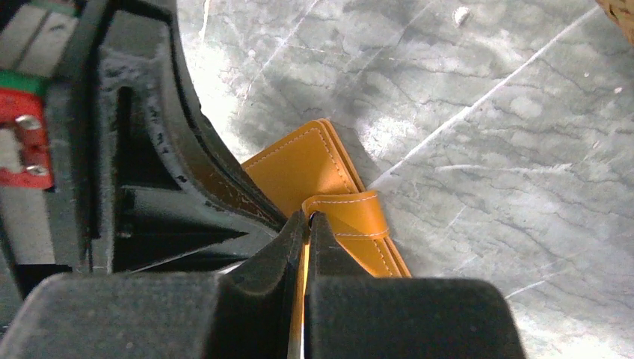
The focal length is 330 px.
pixel (543, 132) vs pixel (292, 161) nearer: Pixel (543, 132)
pixel (543, 132) to pixel (292, 161) dist: 10.2 cm
how much farther pixel (384, 203) is than pixel (122, 18): 9.2 cm
distance from camera to pixel (573, 176): 11.7 cm
pixel (602, 273) depth value: 12.3 cm
straight-line distance pixel (122, 18) to pixel (602, 273): 17.3 cm
